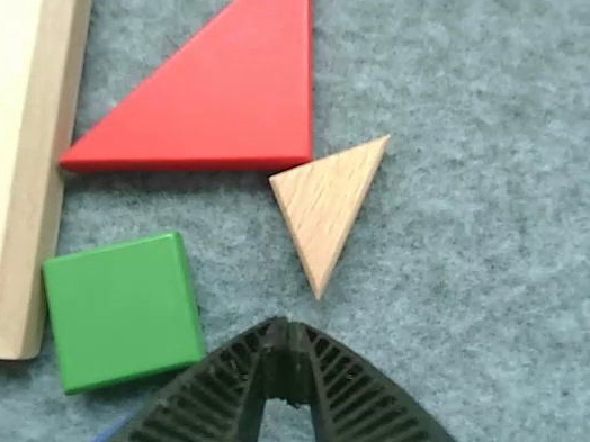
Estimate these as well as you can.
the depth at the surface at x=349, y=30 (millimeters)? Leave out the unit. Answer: 151
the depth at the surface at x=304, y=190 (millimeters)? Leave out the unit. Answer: 132
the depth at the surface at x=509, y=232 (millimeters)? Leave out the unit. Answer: 138
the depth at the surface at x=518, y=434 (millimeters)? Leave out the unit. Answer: 128
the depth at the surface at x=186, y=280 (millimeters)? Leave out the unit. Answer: 131
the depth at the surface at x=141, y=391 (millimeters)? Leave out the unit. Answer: 135
